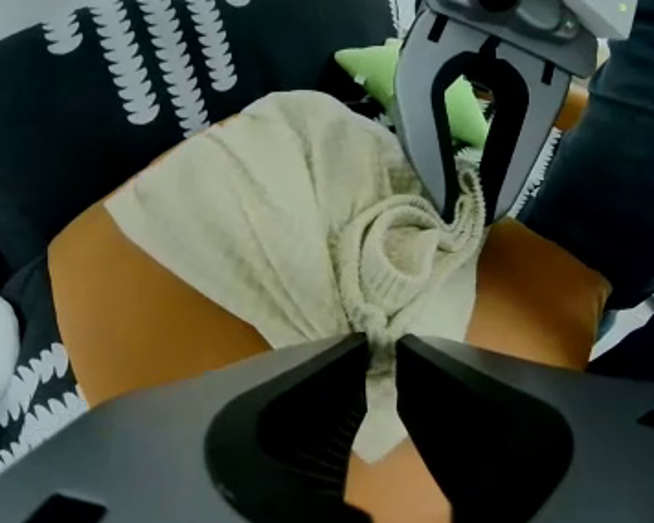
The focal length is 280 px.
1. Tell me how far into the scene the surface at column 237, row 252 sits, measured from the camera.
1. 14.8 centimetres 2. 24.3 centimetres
1. 14.8 centimetres
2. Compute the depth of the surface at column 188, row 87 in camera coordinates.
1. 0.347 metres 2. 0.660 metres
1. 0.347 metres
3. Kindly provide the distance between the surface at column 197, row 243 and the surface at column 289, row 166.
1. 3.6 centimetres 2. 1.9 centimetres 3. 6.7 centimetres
3. 6.7 centimetres
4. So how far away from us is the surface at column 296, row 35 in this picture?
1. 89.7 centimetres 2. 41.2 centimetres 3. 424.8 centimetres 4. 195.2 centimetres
2. 41.2 centimetres
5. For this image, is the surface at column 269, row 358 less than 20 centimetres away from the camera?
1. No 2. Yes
2. Yes
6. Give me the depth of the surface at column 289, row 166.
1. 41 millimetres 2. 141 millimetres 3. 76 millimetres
2. 141 millimetres
